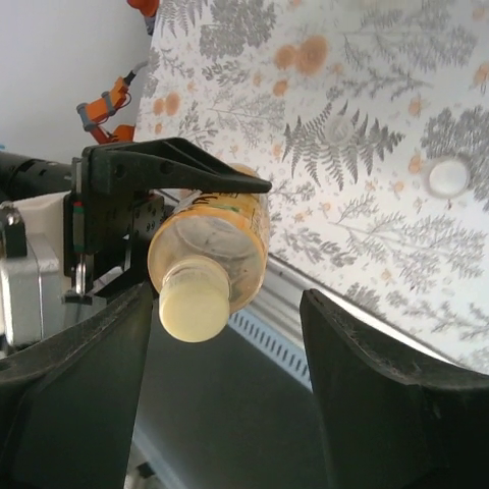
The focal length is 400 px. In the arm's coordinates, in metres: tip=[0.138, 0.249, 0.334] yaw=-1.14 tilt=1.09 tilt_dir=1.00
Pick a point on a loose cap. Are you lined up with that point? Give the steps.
Loose cap: pixel (449, 175)
Going straight down, the gripper lands at: (475, 257)
Offset right in the image ≈ -0.023 m
Offset up in the image ≈ 0.079 m
Image right, in the arm's axes = (cos(yaw), sin(yaw)) = (cos(-1.14), sin(-1.14)) = (0.418, -0.909)
Image up, in the arm's axes = (-sin(yaw), cos(yaw)) = (0.909, 0.418)
Move = offset right × image right + offset up × image up = -0.023 × (0.418, -0.909) + 0.079 × (0.909, 0.418) = (0.062, 0.054) m
Goal = tip + move = (0.138, 0.249) + (0.062, 0.054) = (0.200, 0.303) m
Length of the move = √(0.062² + 0.054²) = 0.082 m
Lined up (within 0.02 m)? 0.082 ≥ 0.02, so no
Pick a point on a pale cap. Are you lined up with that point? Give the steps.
Pale cap: pixel (194, 304)
Going straight down, the gripper lands at: (475, 257)
Offset right in the image ≈ -0.019 m
Offset up in the image ≈ -0.006 m
Image right, in the arm's axes = (cos(yaw), sin(yaw)) = (cos(-1.14), sin(-1.14)) = (0.418, -0.909)
Image up, in the arm's axes = (-sin(yaw), cos(yaw)) = (0.909, 0.418)
Move = offset right × image right + offset up × image up = -0.019 × (0.418, -0.909) + (-0.006) × (0.909, 0.418) = (-0.013, 0.015) m
Goal = tip + move = (0.138, 0.249) + (-0.013, 0.015) = (0.125, 0.264) m
Length of the move = √((-0.013)² + 0.015²) = 0.01985 m
Lined up (within 0.02 m)? 0.01985 < 0.02, so yes
